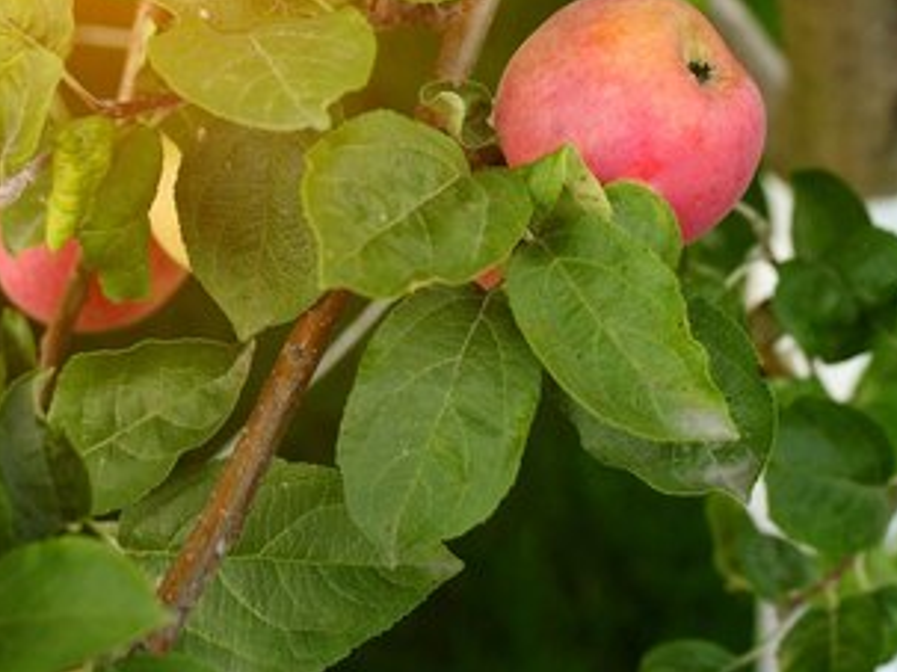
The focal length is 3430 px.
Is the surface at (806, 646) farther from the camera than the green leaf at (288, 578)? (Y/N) Y.
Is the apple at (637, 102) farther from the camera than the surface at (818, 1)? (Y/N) N.
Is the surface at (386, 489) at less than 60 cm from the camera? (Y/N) N.
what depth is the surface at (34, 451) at Roughly 79 cm.
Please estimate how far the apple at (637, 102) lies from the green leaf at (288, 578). Roughly 15 cm.
